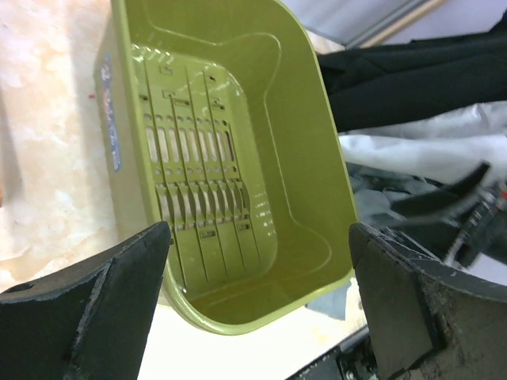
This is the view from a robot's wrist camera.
Where does the container at (220,138) sit laterally compared with the fingertips? Use mm. Tell me briefly.
Estimate: 61 mm to the left.

